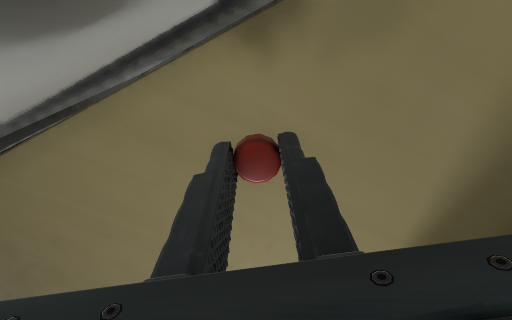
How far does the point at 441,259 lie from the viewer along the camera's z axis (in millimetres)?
71

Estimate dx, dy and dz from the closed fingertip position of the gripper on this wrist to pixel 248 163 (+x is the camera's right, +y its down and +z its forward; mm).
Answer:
(-5, 5, -12)

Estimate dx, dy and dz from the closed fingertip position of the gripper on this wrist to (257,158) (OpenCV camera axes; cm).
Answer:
(0.0, 0.2, -1.3)

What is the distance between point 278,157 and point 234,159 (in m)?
0.026

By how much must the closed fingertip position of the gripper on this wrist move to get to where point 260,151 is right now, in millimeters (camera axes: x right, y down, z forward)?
(2, -2, -15)

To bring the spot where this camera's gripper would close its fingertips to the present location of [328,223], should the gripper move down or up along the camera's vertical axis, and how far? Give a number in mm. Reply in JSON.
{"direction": "down", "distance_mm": 24}

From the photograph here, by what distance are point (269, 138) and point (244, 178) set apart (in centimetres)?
2.8

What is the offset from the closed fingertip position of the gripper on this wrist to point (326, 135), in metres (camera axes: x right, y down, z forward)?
(0.055, -0.016, 0.052)

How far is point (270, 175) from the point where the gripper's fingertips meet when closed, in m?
0.017

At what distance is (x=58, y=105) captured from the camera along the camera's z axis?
16.11 inches

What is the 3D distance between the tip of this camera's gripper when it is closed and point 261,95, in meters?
0.060

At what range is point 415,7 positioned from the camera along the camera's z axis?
226mm

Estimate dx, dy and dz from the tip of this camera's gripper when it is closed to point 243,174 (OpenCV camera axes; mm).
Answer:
(-8, 12, -9)

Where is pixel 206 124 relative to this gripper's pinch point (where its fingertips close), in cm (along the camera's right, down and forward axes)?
(-3.9, -2.4, 4.9)

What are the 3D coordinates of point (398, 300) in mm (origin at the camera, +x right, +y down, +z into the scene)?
(27, 27, 63)

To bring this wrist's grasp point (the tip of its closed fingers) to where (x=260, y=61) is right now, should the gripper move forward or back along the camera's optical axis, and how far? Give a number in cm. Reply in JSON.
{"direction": "forward", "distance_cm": 3.1}

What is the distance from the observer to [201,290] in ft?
0.243

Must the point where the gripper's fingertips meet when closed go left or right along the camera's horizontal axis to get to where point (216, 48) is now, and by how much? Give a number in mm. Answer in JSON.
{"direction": "left", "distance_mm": 29}

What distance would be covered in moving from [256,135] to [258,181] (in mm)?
28

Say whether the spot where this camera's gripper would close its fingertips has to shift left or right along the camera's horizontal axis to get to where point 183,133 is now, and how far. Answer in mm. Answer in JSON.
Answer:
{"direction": "left", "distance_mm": 58}
